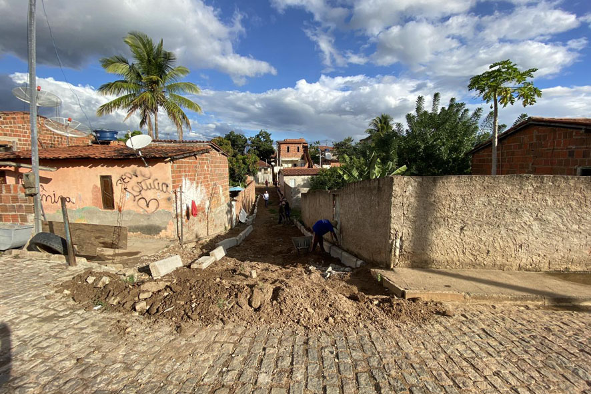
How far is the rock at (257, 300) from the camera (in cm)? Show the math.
Opposite edges: (258, 288), (254, 309)
Actual size ≈ 33.3 cm
Apparent size = √((258 − 254)² + (309 − 288)²) = 21 px
Focal length ≈ 270 px
Distance = focal length × actual size ÷ apparent size = 270 × 33.3 ÷ 21 = 428.1 cm
